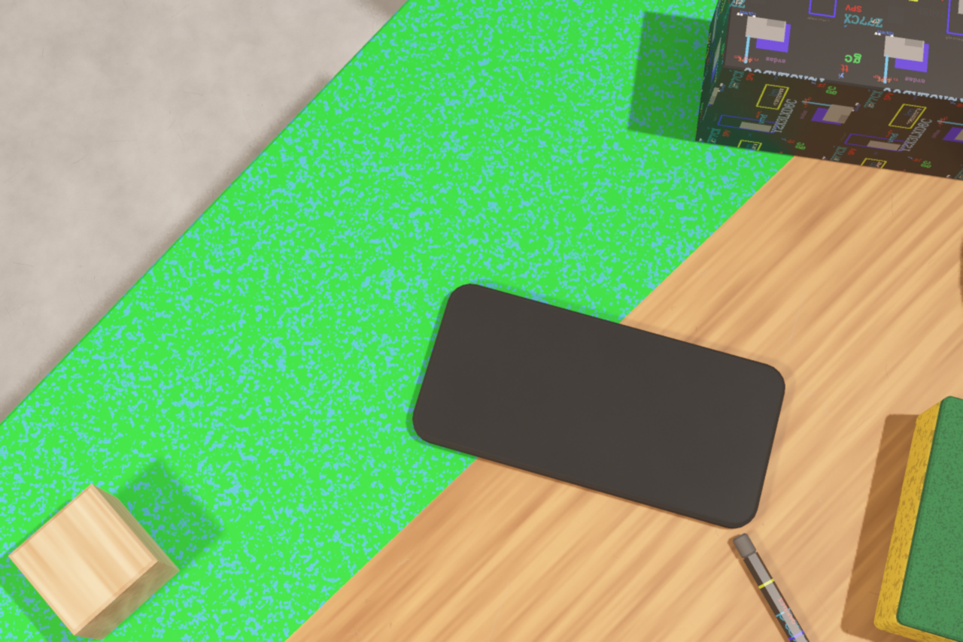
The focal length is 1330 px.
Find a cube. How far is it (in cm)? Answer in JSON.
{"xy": [93, 564], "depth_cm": 52.6}
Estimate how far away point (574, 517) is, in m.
0.572
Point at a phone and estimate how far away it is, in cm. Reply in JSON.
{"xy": [600, 405], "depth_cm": 57.8}
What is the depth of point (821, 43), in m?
0.550
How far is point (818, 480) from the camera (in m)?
0.576
